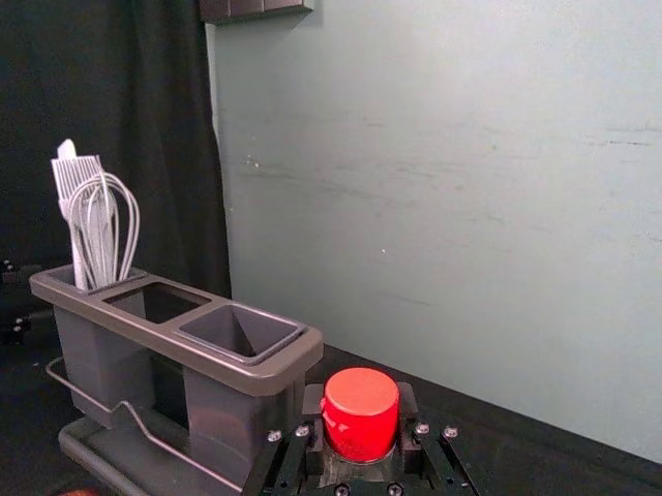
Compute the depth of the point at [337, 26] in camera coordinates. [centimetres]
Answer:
73.4 centimetres
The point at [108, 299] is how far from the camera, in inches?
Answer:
10.9 inches
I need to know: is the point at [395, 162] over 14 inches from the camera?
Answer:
Yes
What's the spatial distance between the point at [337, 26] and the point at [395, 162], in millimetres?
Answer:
268 millimetres
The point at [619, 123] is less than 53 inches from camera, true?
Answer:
Yes
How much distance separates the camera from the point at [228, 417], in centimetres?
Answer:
23.0 centimetres
